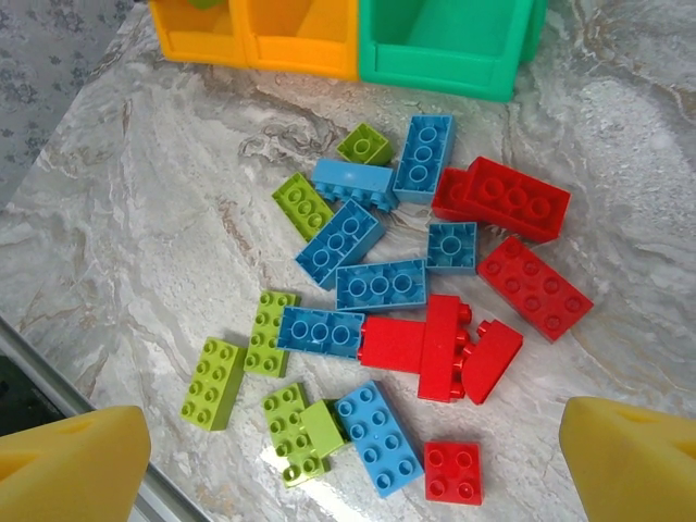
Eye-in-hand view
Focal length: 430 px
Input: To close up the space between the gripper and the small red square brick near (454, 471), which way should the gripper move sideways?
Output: right
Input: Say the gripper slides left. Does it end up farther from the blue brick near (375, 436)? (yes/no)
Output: Yes
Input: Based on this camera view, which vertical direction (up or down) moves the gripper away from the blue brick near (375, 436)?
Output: up
